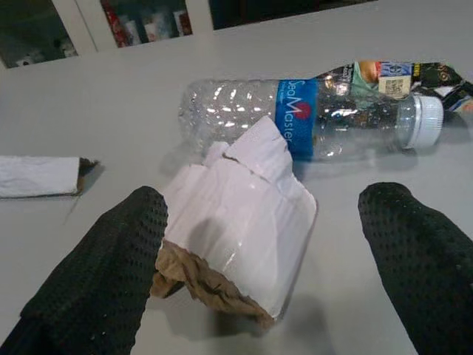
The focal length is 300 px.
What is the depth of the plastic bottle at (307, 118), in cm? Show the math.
Physical span ≈ 16.1 cm
Endpoints: (179, 112), (441, 126)
Span in pixels = √((441 − 179)² + (126 − 112)²) = 262 px
Depth = focal length × physical span / span in pixels = 300 × 16.1 / 262 = 18.4 cm
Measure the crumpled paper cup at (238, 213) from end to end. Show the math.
Physical span ≈ 8.4 cm
Endpoints: (163, 192), (309, 234)
Span in pixels = √((309 − 163)² + (234 − 192)²) = 152 px
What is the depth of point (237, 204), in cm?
14.5
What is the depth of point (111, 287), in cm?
6.3
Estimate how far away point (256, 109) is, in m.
0.191
